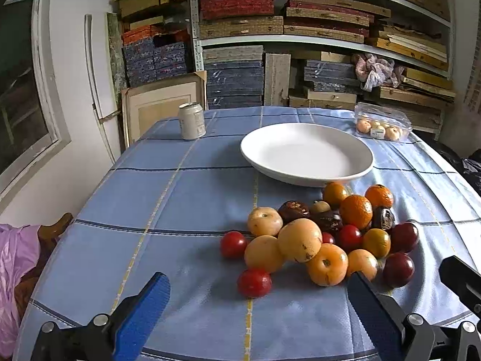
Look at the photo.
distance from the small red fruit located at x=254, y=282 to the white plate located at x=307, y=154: 31.3 cm
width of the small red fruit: 3.3 cm
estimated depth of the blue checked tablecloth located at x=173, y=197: 34.2 cm
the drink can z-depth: 48.2 cm
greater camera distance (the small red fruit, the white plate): The white plate
